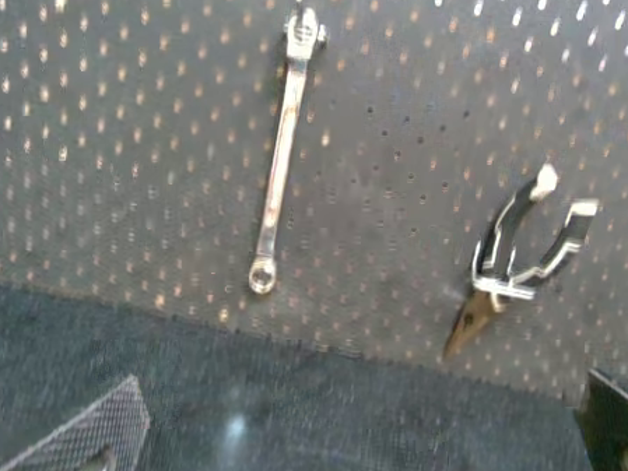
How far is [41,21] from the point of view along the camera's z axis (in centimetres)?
30.9

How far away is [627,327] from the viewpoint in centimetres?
34.7

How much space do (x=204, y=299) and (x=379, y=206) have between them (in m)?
0.161

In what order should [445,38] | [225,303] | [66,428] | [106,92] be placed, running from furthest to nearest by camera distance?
[225,303], [106,92], [445,38], [66,428]

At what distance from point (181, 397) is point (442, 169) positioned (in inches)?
9.44

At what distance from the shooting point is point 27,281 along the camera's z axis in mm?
386

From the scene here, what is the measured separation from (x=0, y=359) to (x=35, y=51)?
0.681 ft

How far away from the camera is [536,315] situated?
13.85 inches

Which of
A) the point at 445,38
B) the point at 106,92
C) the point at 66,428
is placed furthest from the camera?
the point at 106,92

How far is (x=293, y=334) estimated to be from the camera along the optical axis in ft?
1.247

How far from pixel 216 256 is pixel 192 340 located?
0.228 feet

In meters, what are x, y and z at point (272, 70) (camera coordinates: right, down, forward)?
(-0.027, -0.110, 0.305)

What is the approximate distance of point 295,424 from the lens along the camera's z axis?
30.9 cm

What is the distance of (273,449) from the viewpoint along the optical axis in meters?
0.288

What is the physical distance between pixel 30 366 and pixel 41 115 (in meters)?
0.173

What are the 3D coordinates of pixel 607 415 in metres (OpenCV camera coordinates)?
(0.054, 0.033, 0.079)

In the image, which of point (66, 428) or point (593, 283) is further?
point (593, 283)

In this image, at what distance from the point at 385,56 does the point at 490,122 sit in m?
0.084

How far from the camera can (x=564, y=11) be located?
272 mm

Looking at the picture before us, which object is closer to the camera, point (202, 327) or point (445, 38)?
point (445, 38)

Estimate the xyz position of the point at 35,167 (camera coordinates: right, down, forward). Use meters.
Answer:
(-0.203, -0.050, 0.348)

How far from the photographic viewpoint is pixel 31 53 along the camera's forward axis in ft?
1.041

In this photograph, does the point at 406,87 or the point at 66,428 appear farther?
the point at 406,87
